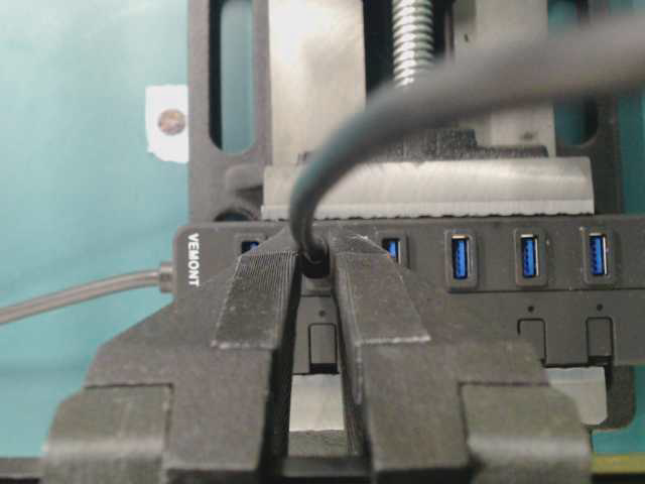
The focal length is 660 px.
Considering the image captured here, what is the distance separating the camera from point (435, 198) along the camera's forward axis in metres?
0.197

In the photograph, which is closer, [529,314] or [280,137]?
[529,314]

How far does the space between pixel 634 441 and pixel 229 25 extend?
0.223 m

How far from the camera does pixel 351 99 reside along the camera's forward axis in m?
0.226

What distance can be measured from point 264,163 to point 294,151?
0.020 metres

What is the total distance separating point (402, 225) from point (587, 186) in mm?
57

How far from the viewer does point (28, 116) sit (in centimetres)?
25.3

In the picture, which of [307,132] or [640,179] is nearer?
[307,132]

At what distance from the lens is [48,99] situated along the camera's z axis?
25.3 centimetres

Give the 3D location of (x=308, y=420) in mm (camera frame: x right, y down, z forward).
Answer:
(-3, 50, 191)

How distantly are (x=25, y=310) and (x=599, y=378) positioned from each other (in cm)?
17.8

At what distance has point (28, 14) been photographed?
0.255m

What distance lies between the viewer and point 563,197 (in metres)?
0.198

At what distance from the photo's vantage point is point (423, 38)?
0.214m

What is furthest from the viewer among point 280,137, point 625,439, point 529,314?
point 625,439

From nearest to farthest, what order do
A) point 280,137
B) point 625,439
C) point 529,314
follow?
point 529,314, point 280,137, point 625,439

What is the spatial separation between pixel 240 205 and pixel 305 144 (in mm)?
35

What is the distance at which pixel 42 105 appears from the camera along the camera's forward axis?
25.3cm

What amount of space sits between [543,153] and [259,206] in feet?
0.324

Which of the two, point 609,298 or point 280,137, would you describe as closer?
point 609,298

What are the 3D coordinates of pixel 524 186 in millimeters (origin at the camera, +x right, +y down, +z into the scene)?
(62, -19, 198)

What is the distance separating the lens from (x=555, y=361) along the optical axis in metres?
0.193

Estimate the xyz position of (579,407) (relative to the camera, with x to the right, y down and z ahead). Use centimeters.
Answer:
(7.7, 4.6, 19.2)
